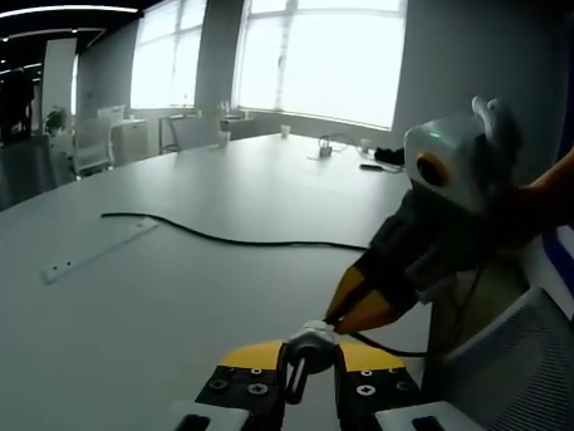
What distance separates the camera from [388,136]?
2.246 metres

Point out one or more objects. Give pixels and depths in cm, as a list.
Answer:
- gland (309, 339): 11.0 cm

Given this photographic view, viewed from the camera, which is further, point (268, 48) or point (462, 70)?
point (268, 48)

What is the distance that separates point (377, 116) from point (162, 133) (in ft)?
8.811

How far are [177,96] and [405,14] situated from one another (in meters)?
3.179

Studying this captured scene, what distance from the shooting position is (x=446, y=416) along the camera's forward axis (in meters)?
0.044

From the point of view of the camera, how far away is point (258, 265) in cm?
46.4

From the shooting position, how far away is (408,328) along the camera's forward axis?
337mm

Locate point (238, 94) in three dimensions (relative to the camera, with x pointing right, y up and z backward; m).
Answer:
(-0.618, 1.470, -2.984)

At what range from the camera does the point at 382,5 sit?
6.066 ft

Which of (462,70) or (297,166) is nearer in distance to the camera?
(297,166)

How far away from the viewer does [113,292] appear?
0.350 m

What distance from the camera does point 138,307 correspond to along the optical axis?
13.16 inches

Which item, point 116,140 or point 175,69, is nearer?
point 116,140

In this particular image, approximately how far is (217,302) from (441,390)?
33.8cm

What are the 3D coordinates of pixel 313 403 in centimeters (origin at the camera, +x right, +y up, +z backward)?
(2.4, -20.2, -23.2)

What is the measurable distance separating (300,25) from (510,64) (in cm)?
213.3

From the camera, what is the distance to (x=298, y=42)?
2.420 meters
